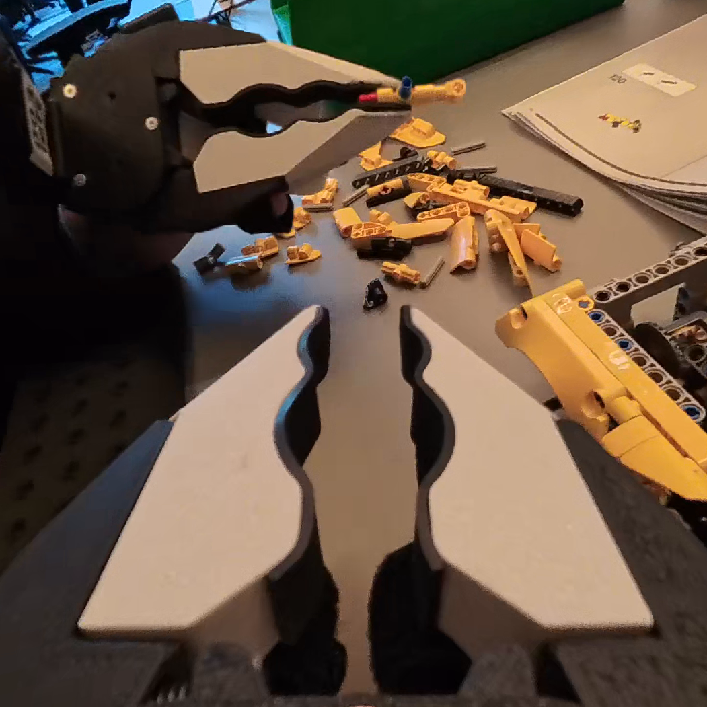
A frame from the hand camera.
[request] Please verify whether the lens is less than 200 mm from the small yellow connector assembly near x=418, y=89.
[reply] Nope.
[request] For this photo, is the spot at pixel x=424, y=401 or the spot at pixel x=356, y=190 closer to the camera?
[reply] spot at pixel x=424, y=401
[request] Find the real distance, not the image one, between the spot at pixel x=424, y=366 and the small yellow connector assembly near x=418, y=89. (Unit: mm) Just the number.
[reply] 180
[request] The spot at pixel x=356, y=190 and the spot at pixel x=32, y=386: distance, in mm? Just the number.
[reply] 241
